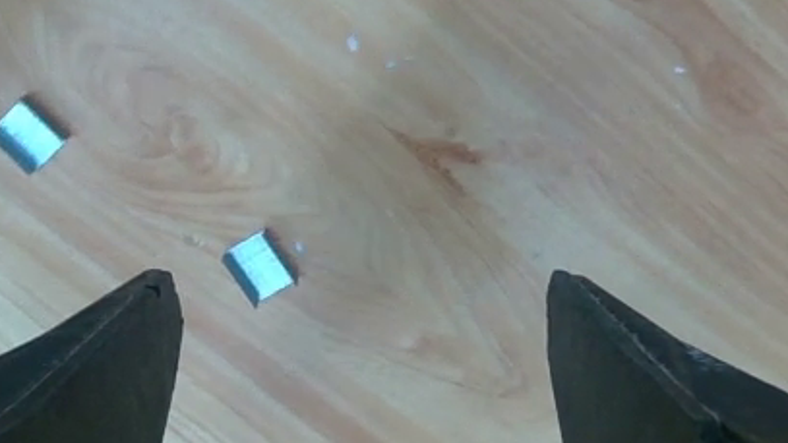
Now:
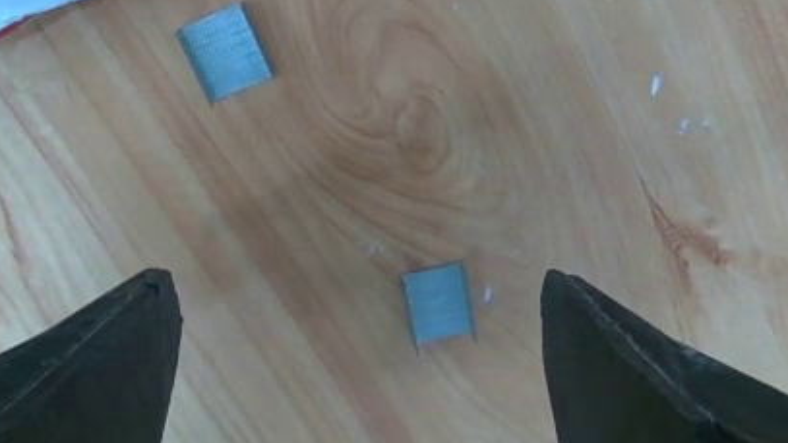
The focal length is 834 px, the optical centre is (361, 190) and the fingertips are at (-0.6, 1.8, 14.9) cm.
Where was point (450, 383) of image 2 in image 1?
[302, 325]
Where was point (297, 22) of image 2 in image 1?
[68, 94]
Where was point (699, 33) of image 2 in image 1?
out of view
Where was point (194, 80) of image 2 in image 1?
[16, 160]
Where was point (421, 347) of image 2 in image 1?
[263, 302]
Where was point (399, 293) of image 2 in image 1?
[229, 266]
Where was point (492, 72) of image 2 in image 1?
[221, 79]
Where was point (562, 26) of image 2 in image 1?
[258, 27]
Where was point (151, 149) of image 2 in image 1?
[11, 220]
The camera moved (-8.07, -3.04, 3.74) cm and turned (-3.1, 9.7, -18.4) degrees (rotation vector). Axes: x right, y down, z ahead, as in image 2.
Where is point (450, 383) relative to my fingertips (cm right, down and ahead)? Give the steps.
In image 1: (302, 325)
Lens distortion: small
Without the rotation = (302, 325) rotated by (3.1, -9.7, 18.4) degrees = (126, 234)
Disparity in x = 126 − 450 = -324 px
Pixels from centre = 126 − 361 = -235 px
Depth = (focal length × move right − pixels from centre × move ahead) ÷ disparity = (834 × (-8.07) − (-235) × 3.74) ÷ (-324) = (-6730.38 − (-878.9)) ÷ (-324) = -5851.48 ÷ (-324) = 18.1 cm
Right of the camera = (x − centre x) × depth ÷ focal length = (450 − 361) × 18.1 ÷ 834 = 1.9 cm
Down from the camera = (y − centre y) × depth ÷ focal length = (383 − 190) × 18.1 ÷ 834 = 4.2 cm
From the fingertips = (right, down, depth) − fingertips = (1.9, 4.2, 18.1) − (-0.6, 1.8, 14.9) = (2.5, 2.4, 3.2) cm
Would the fingertips close on that exact spot? no
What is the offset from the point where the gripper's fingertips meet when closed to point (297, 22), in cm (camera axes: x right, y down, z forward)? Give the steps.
In image 1: (68, 94)
Lens distortion: small
Without the rotation = (68, 94) rotated by (3.1, -9.7, 18.4) degrees = (-46, -80)
Disparity in x = -46 − 297 = -343 px
Pixels from centre = -46 − 361 = -407 px
Depth = (focal length × move right − pixels from centre × move ahead) ÷ disparity = (834 × (-8.07) − (-407) × 3.74) ÷ (-343) = (-6730.38 − (-1522.18)) ÷ (-343) = -5208.2 ÷ (-343) = 15.2 cm
Right of the camera = (x − centre x) × depth ÷ focal length = (297 − 361) × 15.2 ÷ 834 = -1.2 cm
Down from the camera = (y − centre y) × depth ÷ focal length = (22 − 190) × 15.2 ÷ 834 = -3.1 cm
From the fingertips = (right, down, depth) − fingertips = (-1.2, -3.1, 15.2) − (-0.6, 1.8, 14.9) = (-0.6, -4.9, 0.3) cm
Would the fingertips close on that exact spot? no
